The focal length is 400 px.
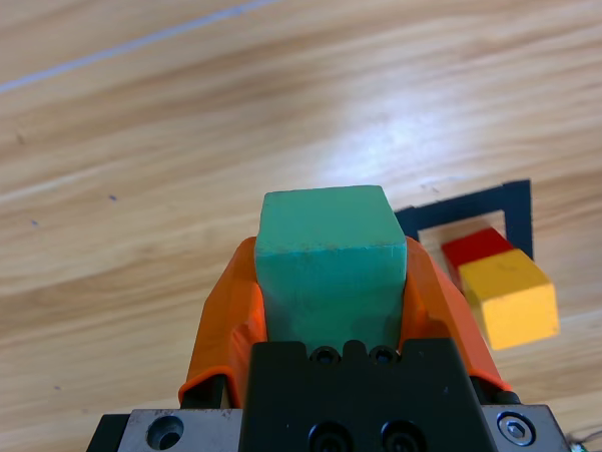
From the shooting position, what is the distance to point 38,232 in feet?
0.98

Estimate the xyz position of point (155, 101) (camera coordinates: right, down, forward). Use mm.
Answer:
(-95, -82, 259)

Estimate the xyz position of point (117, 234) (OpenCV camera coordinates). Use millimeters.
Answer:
(-139, 6, 298)

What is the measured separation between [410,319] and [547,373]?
321 millimetres

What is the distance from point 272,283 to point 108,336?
0.29 metres

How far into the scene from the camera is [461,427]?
62 millimetres

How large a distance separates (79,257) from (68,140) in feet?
0.30

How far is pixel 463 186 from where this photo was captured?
277mm

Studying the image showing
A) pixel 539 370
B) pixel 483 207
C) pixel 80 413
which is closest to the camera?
pixel 483 207

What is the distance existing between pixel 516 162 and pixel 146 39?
256 millimetres

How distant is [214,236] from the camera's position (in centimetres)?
29.7

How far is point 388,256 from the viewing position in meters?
0.10

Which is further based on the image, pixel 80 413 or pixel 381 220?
pixel 80 413

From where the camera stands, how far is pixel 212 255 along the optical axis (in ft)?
0.99

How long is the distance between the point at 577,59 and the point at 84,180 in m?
0.34

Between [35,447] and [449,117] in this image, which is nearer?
[449,117]

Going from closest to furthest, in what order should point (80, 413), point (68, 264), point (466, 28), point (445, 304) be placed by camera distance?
point (445, 304) → point (466, 28) → point (68, 264) → point (80, 413)

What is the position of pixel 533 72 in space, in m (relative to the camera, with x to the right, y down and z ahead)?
(0.147, -0.097, 0.245)

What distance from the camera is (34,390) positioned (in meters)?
0.36

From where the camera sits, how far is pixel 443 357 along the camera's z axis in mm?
74

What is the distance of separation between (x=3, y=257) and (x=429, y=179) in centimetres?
33.0

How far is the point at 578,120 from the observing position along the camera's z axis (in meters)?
0.26

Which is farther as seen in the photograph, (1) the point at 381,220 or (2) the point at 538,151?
(2) the point at 538,151
